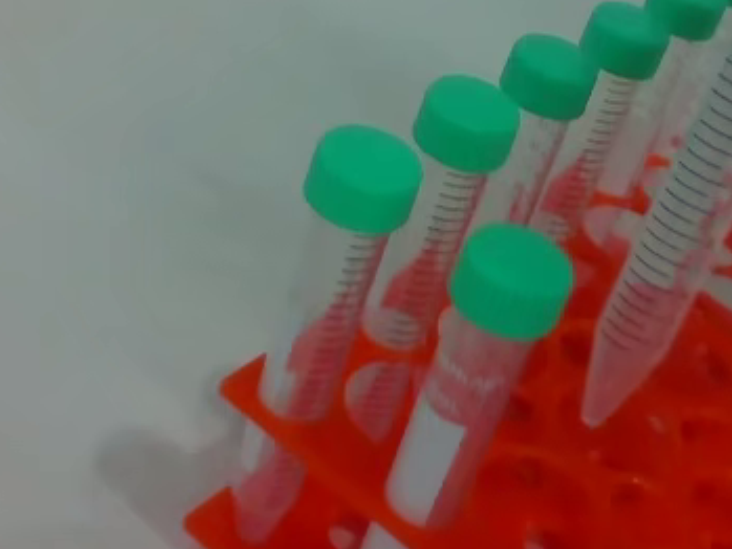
Q: Point to a tube, then give the depth in centimeters.
A: (695, 202), 28.1 cm
Q: Determine the distance from pixel (292, 405) to pixel (403, 260).
A: 4.0 cm
